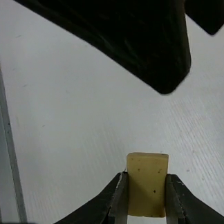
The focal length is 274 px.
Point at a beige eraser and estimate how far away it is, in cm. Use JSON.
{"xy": [148, 177], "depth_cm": 14.3}
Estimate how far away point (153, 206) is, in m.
0.145
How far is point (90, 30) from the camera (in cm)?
8.0
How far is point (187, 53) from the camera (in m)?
0.080
